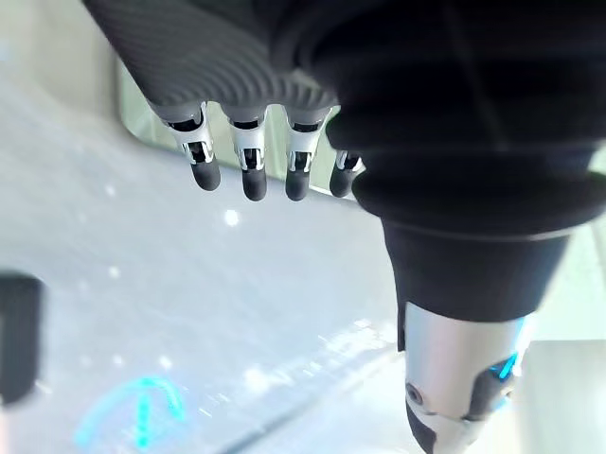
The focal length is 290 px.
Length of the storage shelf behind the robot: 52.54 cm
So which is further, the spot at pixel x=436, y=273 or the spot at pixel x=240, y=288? spot at pixel x=240, y=288
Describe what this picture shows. A black and silver robotic hand with dark-tipped fingers is seen close up over a pale, shiny surface with bright reflections and a glowing cyan marking.
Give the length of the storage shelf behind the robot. 52.54 cm
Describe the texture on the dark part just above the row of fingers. Fine ridged lines
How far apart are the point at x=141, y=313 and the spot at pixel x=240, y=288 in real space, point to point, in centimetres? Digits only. 4.6
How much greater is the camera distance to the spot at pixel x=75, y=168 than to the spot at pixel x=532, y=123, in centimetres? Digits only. 6.9
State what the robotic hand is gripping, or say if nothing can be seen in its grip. Nothing visible in its grip
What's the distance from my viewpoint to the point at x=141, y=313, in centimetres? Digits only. 11.8
